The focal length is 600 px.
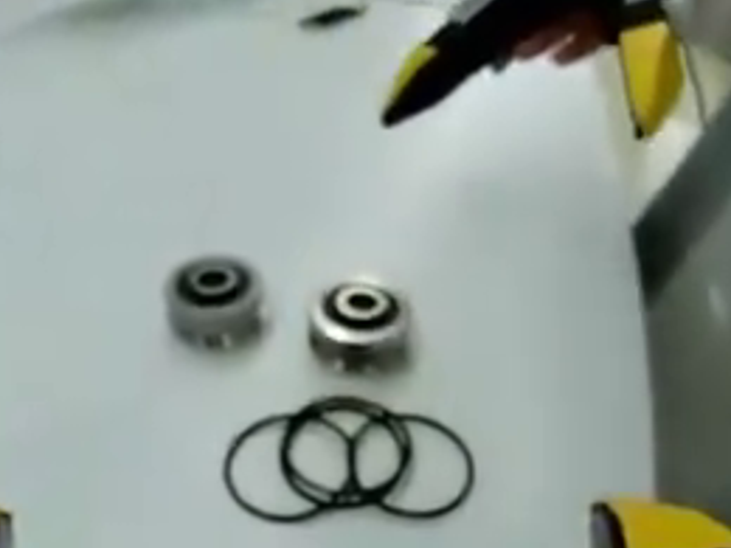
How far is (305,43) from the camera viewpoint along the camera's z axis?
61.9cm

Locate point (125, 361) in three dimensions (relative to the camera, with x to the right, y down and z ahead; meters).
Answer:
(-0.096, 0.036, 0.225)

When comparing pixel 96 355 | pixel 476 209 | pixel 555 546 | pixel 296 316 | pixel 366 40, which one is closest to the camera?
pixel 555 546

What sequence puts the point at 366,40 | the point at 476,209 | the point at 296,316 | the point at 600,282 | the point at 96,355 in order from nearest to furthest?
the point at 96,355
the point at 296,316
the point at 600,282
the point at 476,209
the point at 366,40

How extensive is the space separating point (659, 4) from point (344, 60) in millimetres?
372

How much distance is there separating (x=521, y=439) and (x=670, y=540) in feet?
0.399

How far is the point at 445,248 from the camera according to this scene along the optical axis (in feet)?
1.010

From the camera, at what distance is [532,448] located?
8.16 inches

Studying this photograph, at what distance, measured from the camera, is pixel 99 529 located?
164 millimetres

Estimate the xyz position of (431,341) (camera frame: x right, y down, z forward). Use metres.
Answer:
(0.028, 0.028, 0.250)

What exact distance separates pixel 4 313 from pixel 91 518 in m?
0.123

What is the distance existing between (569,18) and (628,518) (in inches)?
10.73

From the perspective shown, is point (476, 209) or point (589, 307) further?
point (476, 209)

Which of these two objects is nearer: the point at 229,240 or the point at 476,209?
the point at 229,240

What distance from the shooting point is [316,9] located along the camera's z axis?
0.772 metres

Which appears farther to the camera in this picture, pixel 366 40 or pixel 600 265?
pixel 366 40

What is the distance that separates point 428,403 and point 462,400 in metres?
0.014

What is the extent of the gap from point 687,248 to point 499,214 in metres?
0.120

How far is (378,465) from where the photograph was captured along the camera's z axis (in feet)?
0.651

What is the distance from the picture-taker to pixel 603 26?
11.46 inches

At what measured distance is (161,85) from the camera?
0.486 metres

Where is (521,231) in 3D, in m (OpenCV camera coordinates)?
(0.088, -0.023, 0.327)

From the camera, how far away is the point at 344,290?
0.790ft
